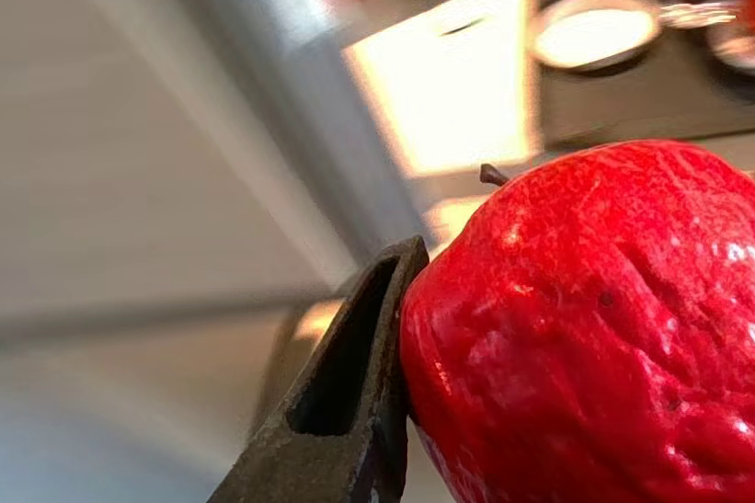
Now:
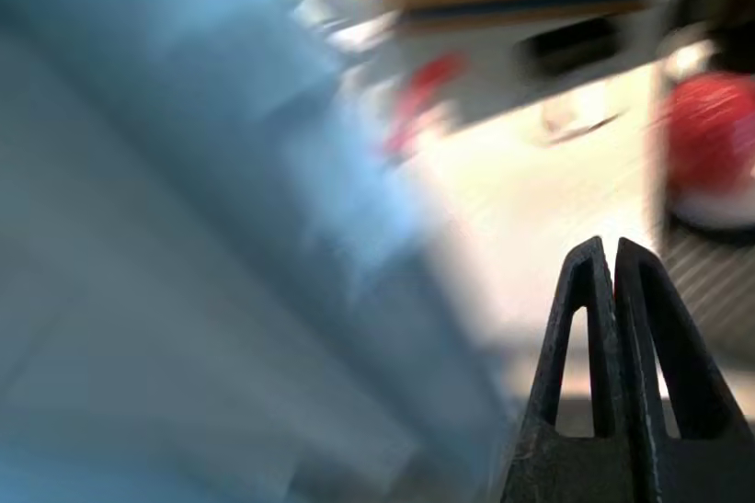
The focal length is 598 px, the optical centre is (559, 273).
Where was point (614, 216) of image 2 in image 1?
[498, 80]
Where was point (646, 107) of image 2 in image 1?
[517, 1]
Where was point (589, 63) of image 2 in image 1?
out of view
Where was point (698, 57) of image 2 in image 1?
out of view
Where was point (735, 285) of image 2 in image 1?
[599, 104]
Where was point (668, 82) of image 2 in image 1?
out of view
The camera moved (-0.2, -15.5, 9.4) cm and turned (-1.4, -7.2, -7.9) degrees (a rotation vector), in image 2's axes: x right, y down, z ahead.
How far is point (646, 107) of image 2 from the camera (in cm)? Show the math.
In image 1: (517, 1)
Lens distortion: small
With the camera's turn undone = (517, 1) rotated by (1.4, 7.2, 7.9) degrees = (631, -16)
Shift in y = -16 − 107 = -123 px
Pixels from centre = -16 − 273 = -289 px
Depth = (focal length × move down − pixels from centre × move ahead) ÷ shift = (598 × (-15.5) − (-289) × 9.4) ÷ (-123) = (-9269 − (-2716.6)) ÷ (-123) = -6552.4 ÷ (-123) = 53.3 cm
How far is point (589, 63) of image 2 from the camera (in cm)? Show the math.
In image 1: out of view, so can't triangulate
Depth by eye ≈ 57.7 cm
